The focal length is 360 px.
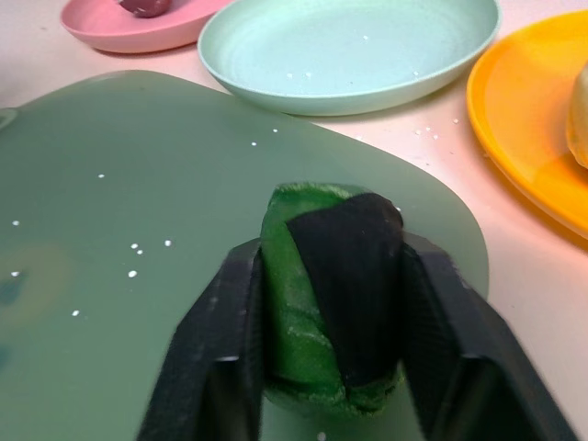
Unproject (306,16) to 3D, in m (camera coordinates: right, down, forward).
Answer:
(0.013, -0.162, 0.288)

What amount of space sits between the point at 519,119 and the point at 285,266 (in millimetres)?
162

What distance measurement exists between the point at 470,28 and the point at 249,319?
0.240m

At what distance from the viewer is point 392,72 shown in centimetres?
21.7

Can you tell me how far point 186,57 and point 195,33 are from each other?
0.071 feet

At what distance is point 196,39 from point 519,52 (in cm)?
23.2

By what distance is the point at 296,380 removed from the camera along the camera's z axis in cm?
7.3

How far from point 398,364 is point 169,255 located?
0.356 feet

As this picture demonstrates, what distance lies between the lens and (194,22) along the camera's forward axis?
28.2cm

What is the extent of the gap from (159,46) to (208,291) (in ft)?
0.924

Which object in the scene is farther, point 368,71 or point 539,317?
point 368,71

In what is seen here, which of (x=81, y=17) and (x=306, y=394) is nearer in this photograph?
(x=306, y=394)

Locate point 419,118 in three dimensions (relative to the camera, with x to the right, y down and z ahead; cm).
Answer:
(6.9, -5.4, 19.3)

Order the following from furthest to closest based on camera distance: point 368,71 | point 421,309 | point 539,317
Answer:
point 368,71 > point 539,317 > point 421,309

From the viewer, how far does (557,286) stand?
127 millimetres

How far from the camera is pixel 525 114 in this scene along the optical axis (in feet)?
0.583

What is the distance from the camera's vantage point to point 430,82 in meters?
0.190

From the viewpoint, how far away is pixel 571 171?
0.503 ft

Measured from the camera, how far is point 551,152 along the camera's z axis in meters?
0.161

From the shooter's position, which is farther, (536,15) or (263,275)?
(536,15)

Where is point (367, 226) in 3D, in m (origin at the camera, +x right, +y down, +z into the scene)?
(0.016, 0.001, 0.076)

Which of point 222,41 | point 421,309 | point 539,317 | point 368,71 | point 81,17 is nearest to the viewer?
point 421,309

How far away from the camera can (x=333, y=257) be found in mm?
73
